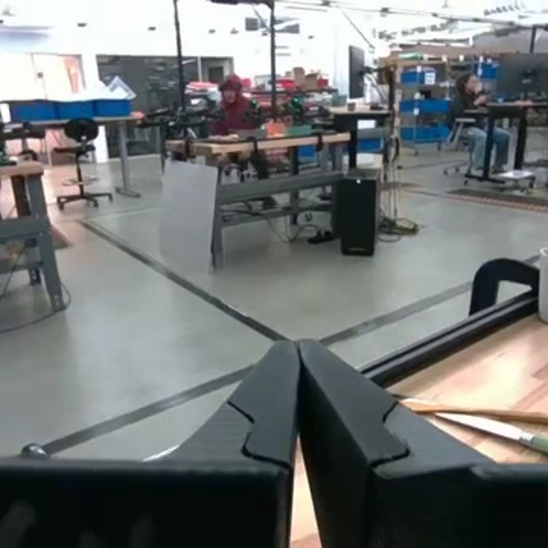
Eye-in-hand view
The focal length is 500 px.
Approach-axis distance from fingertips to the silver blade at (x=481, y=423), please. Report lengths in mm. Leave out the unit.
239

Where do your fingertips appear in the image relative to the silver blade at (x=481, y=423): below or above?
above

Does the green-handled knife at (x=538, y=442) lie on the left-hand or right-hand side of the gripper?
right

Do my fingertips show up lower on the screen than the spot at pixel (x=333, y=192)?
yes

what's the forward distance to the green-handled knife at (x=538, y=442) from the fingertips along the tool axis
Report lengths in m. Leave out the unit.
0.209

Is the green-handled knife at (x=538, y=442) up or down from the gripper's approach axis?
down

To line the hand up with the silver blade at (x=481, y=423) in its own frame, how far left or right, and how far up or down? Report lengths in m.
0.173 to the right; 0.192 down

